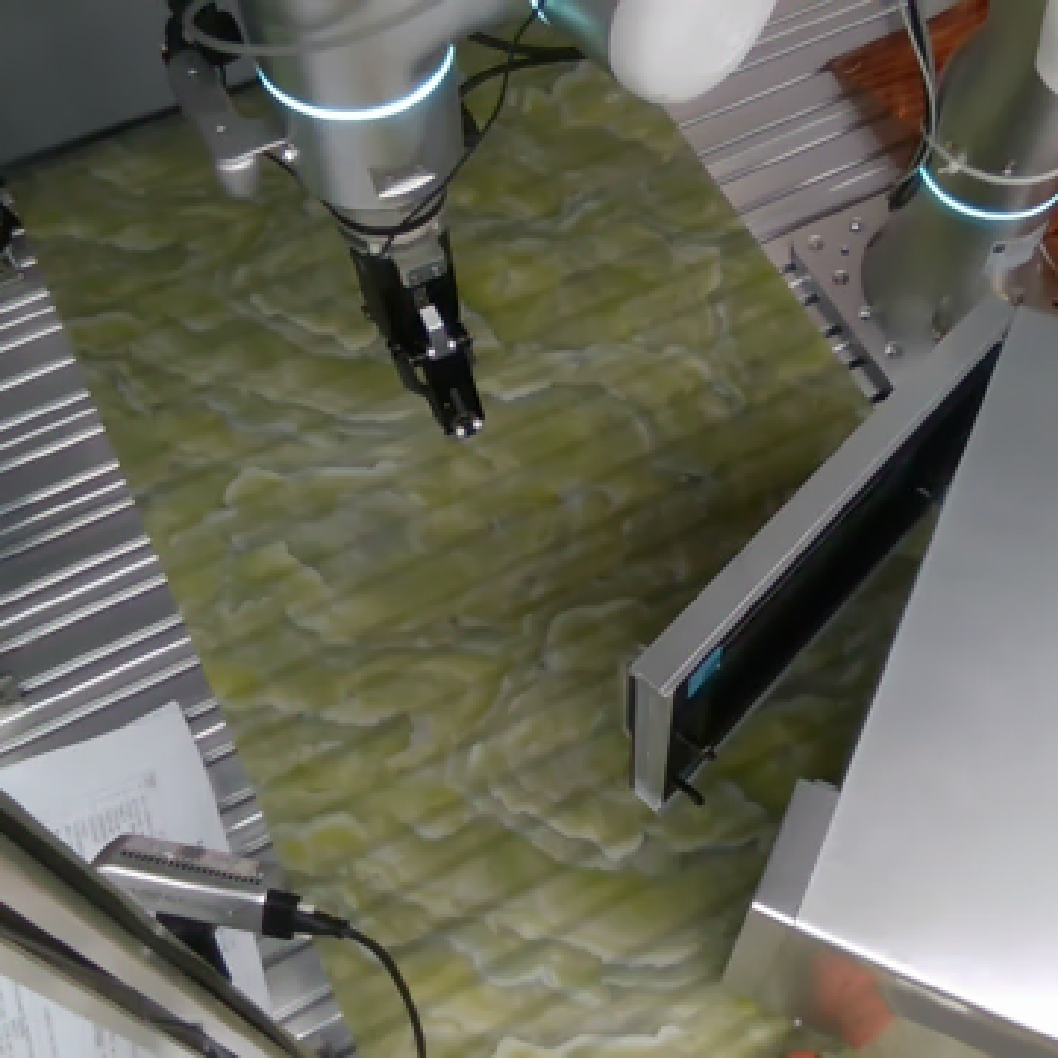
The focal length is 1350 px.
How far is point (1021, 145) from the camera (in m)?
1.013
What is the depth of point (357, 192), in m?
0.731
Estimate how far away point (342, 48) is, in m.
0.641
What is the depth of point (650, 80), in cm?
63.9
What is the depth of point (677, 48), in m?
0.626
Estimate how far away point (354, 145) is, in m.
0.699
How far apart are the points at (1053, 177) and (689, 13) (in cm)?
52.9
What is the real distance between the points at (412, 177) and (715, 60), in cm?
18.2
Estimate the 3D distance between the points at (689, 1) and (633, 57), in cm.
3.6
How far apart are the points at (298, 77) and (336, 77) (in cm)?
2.0
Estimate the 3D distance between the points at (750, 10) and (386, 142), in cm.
19.9
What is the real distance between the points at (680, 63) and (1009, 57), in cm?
41.5
